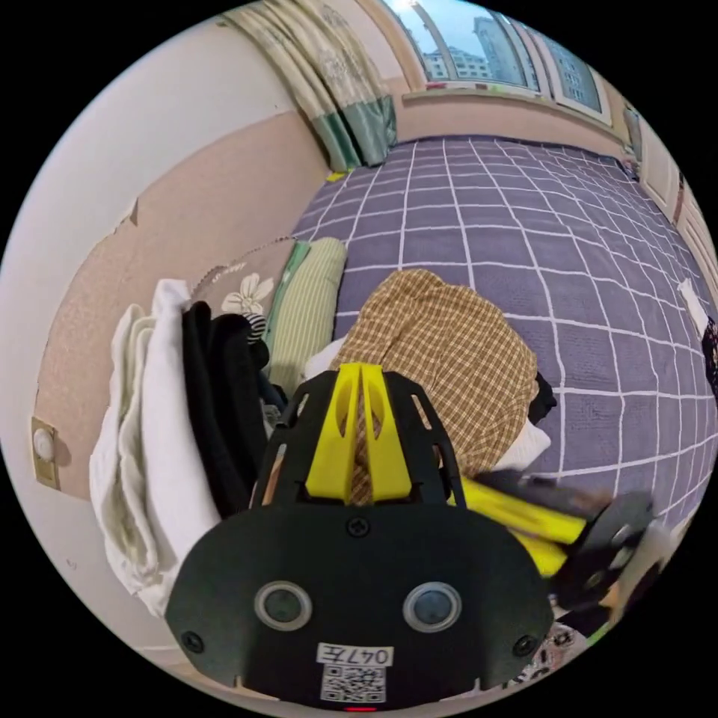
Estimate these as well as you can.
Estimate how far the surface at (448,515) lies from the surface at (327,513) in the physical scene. 3.4 cm.
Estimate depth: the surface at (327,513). 4.9 cm.
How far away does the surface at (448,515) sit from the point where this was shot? 4.7 cm.
